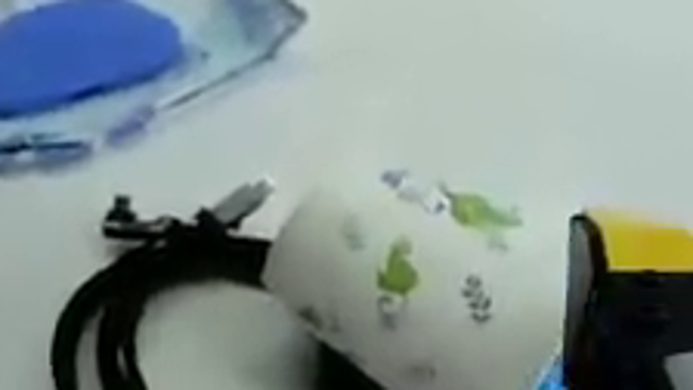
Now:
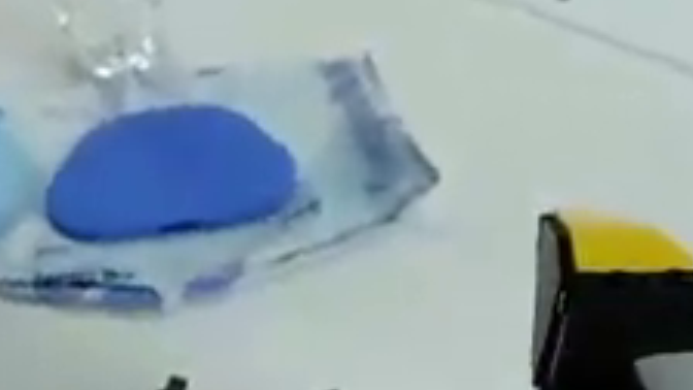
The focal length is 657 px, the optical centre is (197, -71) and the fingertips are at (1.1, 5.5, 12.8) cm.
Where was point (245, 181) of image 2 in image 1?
[139, 49]
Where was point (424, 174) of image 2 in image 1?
[294, 16]
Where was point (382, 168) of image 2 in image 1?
[256, 20]
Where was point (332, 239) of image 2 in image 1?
[225, 77]
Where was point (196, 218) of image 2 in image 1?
[101, 83]
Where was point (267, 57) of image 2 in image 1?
out of view
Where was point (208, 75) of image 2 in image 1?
out of view
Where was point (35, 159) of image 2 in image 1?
out of view
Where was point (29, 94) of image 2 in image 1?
out of view
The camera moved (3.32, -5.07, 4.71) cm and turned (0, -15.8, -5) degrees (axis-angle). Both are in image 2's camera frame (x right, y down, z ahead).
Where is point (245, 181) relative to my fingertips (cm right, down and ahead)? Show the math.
Same point in image 1: (139, 49)
Lens distortion: too large to triangulate
Estimated depth ≈ 26.7 cm
Right of the camera ≈ 2.1 cm
Down from the camera ≈ 10.8 cm
Offset = (right, down, depth) − fingertips = (2.1, 10.8, 26.7) − (1.1, 5.5, 12.8) = (1.0, 5.3, 13.9) cm
If I closed now, would that point be between the fingertips? no
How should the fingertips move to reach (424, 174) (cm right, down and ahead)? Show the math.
Same point in image 1: (294, 16)
Lens distortion: too large to triangulate
Estimated depth ≈ 24.0 cm
Right of the camera ≈ 9.1 cm
Down from the camera ≈ 9.8 cm
Offset = (right, down, depth) − fingertips = (9.1, 9.8, 24.0) − (1.1, 5.5, 12.8) = (8.0, 4.3, 11.2) cm
If I closed now, would that point be between the fingertips? no
